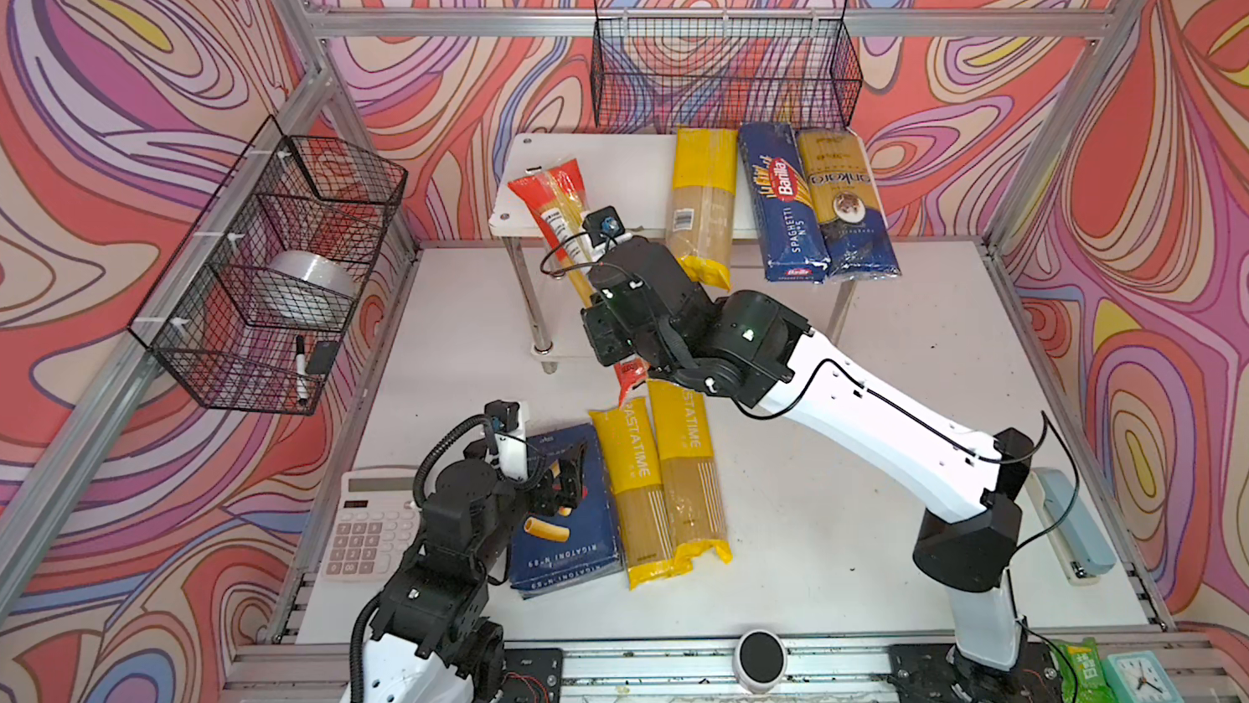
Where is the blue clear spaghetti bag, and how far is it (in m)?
(859, 245), 0.706 m
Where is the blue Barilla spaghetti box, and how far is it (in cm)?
(795, 249), 69.1 cm
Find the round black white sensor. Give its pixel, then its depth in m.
(761, 655), 0.724 m
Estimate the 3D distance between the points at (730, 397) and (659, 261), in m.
0.119
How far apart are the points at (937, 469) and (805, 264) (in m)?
0.288
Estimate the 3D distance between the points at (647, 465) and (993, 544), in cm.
54.1
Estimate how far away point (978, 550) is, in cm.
46.4
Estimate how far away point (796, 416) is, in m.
0.489
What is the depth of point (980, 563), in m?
0.475
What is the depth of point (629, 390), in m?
0.681
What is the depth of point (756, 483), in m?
0.917
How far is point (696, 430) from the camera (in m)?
0.948
